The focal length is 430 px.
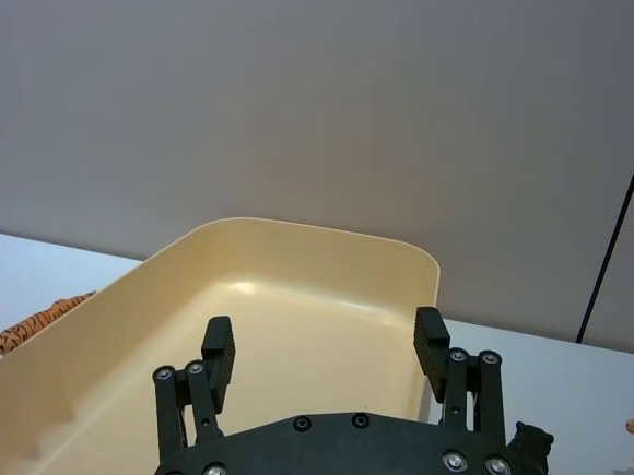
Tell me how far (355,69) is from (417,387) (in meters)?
0.28

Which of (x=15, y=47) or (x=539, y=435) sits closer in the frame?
(x=539, y=435)

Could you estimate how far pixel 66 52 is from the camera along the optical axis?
0.45 metres

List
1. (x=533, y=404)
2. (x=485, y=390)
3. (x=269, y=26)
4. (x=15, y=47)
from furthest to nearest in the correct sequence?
(x=15, y=47) > (x=269, y=26) > (x=533, y=404) > (x=485, y=390)

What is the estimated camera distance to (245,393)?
1.164 ft

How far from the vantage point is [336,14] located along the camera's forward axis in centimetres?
36.3

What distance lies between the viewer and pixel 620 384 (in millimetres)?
374

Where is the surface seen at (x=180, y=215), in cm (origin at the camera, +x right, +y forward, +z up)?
(-16.0, 50.5, 2.6)

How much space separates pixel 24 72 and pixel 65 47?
0.223 ft

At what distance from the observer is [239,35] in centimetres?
39.7

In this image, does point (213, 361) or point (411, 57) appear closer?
point (213, 361)

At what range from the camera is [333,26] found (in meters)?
0.37

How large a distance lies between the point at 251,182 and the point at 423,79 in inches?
7.94

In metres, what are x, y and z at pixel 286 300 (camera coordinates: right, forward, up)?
(-0.033, 0.469, -0.069)

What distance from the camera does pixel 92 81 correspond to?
0.46m

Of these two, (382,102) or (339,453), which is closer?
(339,453)

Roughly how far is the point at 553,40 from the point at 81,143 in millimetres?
495

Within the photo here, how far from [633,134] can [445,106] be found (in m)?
0.15

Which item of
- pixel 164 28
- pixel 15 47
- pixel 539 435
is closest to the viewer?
pixel 539 435

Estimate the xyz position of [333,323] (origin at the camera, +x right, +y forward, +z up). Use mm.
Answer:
(17, 436, -87)

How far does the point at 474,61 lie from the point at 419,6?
0.06 metres

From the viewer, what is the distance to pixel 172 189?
493 millimetres

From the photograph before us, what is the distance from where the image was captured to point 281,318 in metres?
0.44
